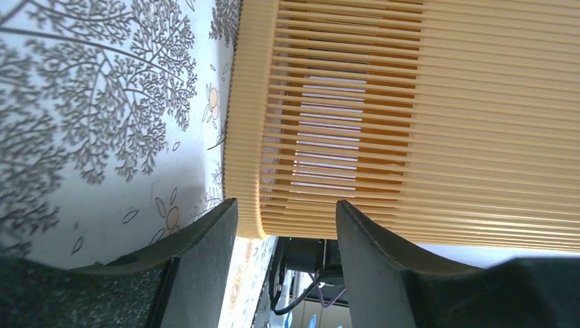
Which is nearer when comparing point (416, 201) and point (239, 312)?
point (416, 201)

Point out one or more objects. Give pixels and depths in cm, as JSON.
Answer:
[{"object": "slatted wall", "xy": [424, 123], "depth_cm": 16.9}]

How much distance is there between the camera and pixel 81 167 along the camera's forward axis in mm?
71

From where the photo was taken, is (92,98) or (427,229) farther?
(427,229)

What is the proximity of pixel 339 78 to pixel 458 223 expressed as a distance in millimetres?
114

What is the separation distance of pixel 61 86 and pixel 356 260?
0.317 feet

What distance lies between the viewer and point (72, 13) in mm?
64

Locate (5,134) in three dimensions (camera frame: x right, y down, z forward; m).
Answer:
(-0.052, -0.006, 0.053)

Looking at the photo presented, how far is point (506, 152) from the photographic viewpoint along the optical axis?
0.559 ft

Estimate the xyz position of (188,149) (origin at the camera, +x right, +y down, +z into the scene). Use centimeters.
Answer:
(-4.5, -0.8, 12.9)

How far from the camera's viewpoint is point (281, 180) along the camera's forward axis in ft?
0.583

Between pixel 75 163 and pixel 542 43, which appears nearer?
pixel 75 163

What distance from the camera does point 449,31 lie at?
0.537ft

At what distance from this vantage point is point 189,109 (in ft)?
0.412

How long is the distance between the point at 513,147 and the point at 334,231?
0.383 feet

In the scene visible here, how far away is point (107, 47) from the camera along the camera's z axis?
0.075 meters

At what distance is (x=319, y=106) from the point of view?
0.169 meters

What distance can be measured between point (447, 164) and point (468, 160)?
1.3 cm
